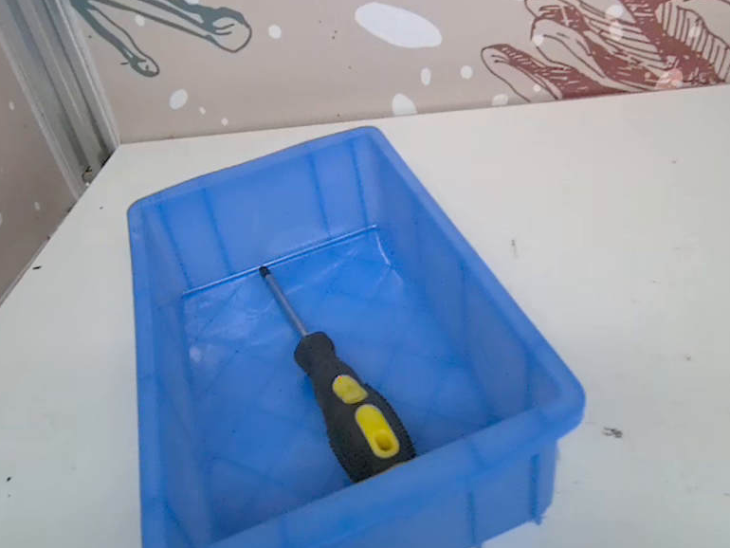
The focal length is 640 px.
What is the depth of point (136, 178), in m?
0.467
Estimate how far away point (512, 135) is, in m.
0.423
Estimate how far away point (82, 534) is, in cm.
25.2
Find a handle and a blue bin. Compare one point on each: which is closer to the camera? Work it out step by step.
Handle: at (365, 431), depth ≈ 22.9 cm
Blue bin: at (270, 541), depth ≈ 17.1 cm
Depths: 17.1 < 22.9
Answer: blue bin
